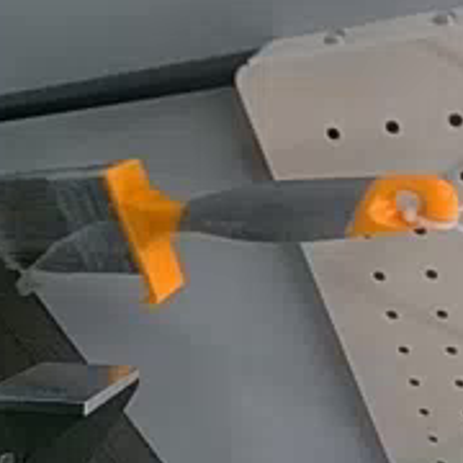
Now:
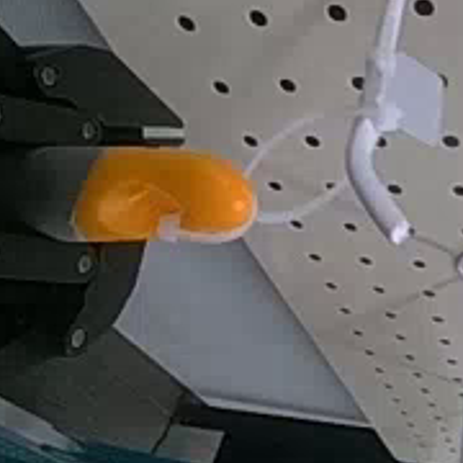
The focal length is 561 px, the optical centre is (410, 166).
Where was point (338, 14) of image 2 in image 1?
out of view
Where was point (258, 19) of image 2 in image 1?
hidden
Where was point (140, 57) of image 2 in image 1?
hidden
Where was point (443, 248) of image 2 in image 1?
out of view
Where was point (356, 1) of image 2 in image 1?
out of view
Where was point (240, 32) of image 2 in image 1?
hidden
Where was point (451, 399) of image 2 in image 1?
out of view
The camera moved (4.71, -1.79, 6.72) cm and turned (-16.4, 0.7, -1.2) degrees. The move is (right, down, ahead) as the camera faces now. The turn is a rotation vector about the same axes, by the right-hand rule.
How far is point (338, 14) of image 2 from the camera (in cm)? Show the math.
Same point in image 1: out of view, so can't triangulate
Depth: about 18.0 cm
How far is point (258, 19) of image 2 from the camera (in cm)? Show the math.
Same point in image 1: hidden, so can't triangulate
Depth: about 18.8 cm
